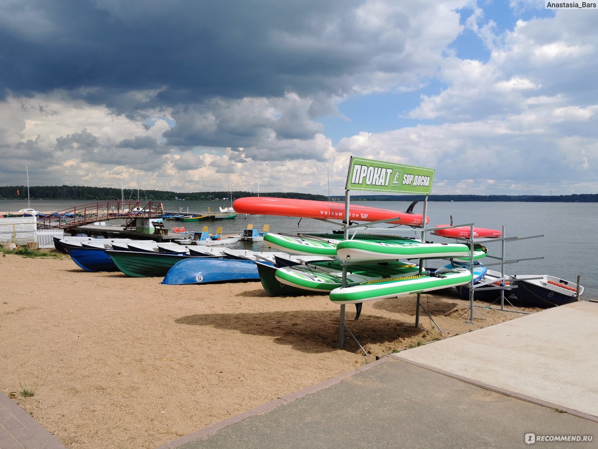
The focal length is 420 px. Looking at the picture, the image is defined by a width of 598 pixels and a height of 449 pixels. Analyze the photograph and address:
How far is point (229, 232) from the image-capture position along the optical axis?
50750 millimetres

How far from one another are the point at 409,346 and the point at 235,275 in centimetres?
774

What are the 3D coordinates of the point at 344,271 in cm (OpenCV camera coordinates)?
(73, 74, 667)

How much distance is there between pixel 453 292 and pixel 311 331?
8.17m

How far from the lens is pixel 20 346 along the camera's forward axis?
615 cm

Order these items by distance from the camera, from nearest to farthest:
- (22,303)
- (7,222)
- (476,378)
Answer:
1. (476,378)
2. (22,303)
3. (7,222)

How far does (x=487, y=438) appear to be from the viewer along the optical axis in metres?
3.82

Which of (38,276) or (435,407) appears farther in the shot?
(38,276)

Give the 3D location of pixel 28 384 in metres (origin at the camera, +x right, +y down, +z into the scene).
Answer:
(-3.10, 1.83, 4.82)

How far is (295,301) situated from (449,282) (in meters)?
4.61

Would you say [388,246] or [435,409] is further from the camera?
[388,246]

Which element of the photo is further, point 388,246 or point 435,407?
point 388,246

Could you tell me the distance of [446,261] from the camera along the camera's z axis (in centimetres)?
2338

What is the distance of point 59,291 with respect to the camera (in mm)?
10945

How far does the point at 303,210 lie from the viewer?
8.08 m

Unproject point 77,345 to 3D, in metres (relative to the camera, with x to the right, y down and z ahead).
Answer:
(-3.31, 1.81, 6.29)

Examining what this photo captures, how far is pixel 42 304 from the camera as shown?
9102 millimetres

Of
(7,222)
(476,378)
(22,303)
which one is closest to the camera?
(476,378)

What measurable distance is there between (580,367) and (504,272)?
14977 millimetres

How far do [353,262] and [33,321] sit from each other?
5797 mm

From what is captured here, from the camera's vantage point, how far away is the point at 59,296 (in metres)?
10.2

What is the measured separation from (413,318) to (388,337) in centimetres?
204

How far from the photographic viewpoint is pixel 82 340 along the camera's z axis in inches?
257
